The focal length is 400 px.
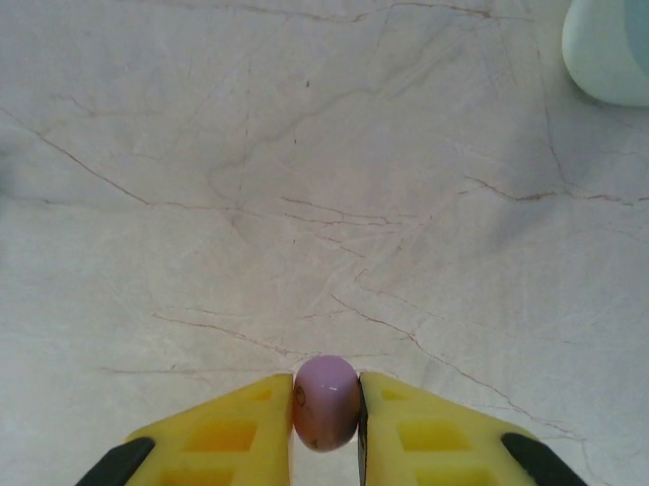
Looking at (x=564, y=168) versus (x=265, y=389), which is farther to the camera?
(x=564, y=168)

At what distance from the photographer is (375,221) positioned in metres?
0.115

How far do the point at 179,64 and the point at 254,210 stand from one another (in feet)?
0.137

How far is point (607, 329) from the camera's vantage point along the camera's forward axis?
0.132 m

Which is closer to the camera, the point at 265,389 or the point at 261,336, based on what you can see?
the point at 265,389

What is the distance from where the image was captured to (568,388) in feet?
0.440

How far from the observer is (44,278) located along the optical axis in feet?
0.349

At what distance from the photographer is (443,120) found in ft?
0.369

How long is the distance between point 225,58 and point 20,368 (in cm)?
10.2

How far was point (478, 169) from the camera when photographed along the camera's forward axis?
0.116 metres

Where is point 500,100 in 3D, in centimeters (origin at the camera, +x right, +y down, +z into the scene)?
(5.2, -4.1, 11.4)

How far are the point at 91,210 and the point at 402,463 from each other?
0.096 m

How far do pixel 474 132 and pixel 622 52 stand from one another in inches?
1.44

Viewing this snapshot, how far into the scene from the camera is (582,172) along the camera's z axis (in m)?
0.121

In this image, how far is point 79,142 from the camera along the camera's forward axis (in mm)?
102

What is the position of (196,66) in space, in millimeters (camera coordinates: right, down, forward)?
(-32, -46, 102)

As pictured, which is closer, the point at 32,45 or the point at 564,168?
the point at 32,45
